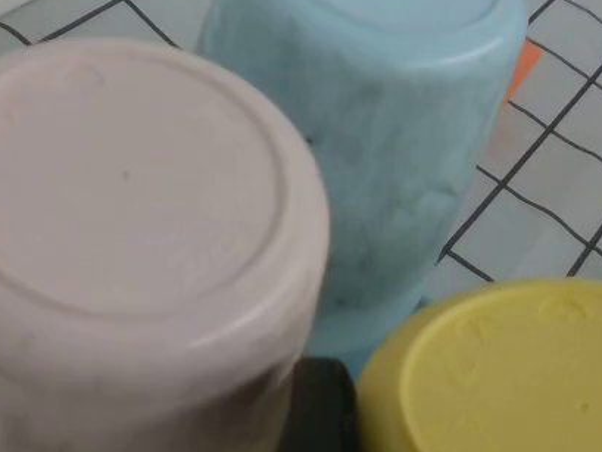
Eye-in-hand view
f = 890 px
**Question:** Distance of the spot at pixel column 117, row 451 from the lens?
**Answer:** approximately 12.4 centimetres

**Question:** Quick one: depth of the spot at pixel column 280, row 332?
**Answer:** approximately 12.9 centimetres

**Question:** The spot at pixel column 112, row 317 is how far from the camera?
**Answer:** approximately 11.7 centimetres

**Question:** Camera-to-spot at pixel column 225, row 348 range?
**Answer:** approximately 12.3 centimetres

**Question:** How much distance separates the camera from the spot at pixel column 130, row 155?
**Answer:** approximately 13.4 centimetres

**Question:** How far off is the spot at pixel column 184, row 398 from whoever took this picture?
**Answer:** approximately 12.1 centimetres

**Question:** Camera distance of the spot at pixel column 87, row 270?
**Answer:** approximately 11.9 centimetres

